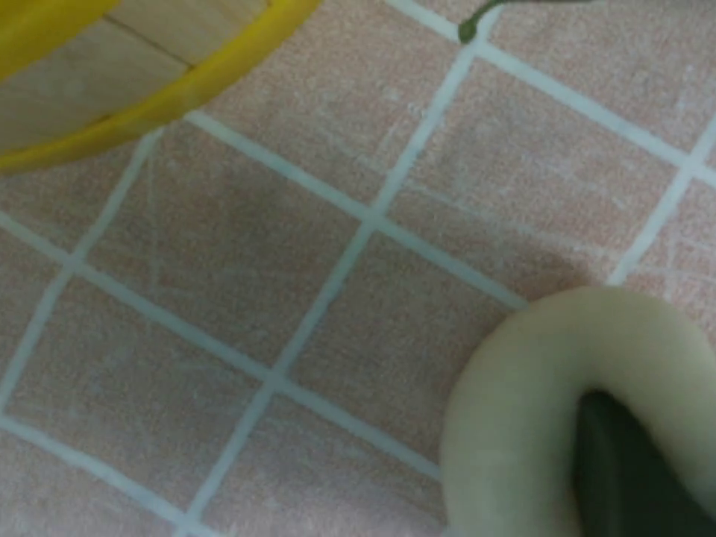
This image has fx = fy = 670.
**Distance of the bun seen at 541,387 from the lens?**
About 11.3 centimeters

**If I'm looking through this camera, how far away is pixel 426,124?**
About 13.2 centimeters

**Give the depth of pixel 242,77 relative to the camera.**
About 13.5 centimeters

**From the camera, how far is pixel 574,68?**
About 12.9 centimeters

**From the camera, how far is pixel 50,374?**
About 14.6 centimeters

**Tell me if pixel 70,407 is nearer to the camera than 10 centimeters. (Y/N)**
N

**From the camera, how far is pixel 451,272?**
About 13.5 centimeters

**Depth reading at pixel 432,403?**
About 13.9 centimeters

